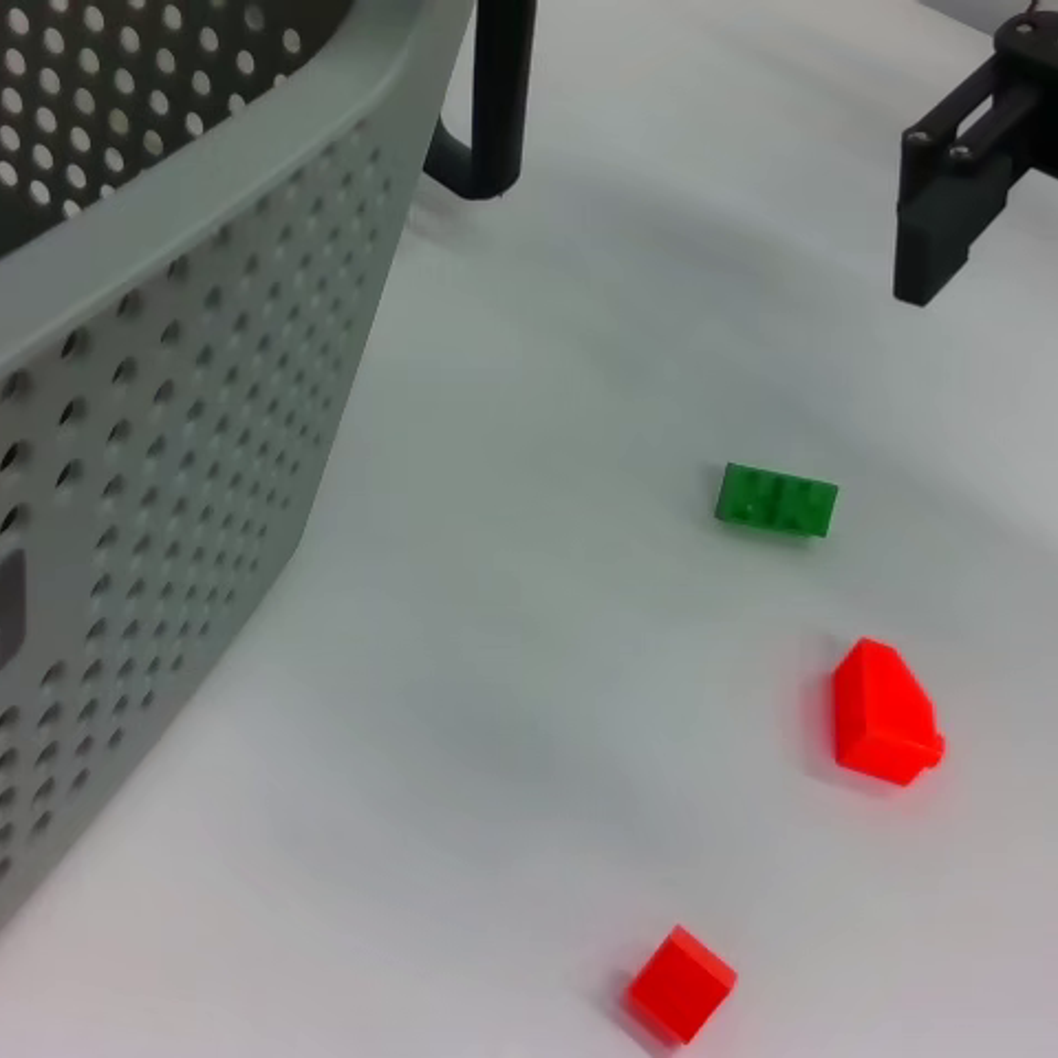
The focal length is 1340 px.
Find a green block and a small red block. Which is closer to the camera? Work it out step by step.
Green block: pixel (770, 501), depth: about 38.5 cm
Small red block: pixel (682, 986), depth: about 26.7 cm
Compare the depths: 26.7 < 38.5
Closer: small red block
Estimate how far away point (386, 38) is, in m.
0.180
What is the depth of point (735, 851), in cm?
30.8
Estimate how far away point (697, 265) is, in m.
0.478
